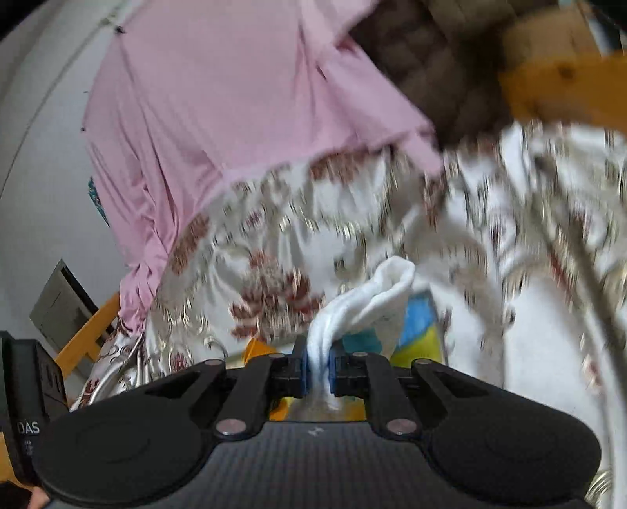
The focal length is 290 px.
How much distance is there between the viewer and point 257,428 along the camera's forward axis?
0.06 m

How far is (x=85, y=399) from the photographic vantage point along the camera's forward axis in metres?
0.40

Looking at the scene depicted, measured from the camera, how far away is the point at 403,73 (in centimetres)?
46.3

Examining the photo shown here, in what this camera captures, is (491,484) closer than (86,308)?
Yes

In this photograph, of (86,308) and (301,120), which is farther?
(86,308)

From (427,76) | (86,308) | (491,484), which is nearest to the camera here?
(491,484)

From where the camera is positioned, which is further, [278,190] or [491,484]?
[278,190]

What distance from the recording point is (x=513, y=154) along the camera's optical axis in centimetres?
26.5

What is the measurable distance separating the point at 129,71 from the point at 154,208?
58.4 centimetres

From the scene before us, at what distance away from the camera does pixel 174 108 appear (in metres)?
0.77

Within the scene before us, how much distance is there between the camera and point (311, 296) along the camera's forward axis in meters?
0.45

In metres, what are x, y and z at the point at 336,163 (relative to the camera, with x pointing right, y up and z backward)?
(0.035, 0.200, -0.507)

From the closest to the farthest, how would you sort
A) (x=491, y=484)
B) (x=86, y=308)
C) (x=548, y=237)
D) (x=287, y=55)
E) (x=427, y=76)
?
1. (x=491, y=484)
2. (x=548, y=237)
3. (x=427, y=76)
4. (x=287, y=55)
5. (x=86, y=308)

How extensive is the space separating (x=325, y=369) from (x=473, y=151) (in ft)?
1.40

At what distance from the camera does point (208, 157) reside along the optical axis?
814 mm

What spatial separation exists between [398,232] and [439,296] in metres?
0.14

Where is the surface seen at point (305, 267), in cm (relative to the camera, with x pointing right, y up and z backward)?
(-2.0, 0.8, -44.7)

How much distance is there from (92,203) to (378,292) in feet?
4.60

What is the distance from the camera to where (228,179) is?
2.127ft

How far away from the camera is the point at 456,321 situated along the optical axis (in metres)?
0.26

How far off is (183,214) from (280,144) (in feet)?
1.34

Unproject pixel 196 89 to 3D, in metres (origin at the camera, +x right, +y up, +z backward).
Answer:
(-0.396, 0.599, -0.748)

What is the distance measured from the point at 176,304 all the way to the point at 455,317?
1.587ft
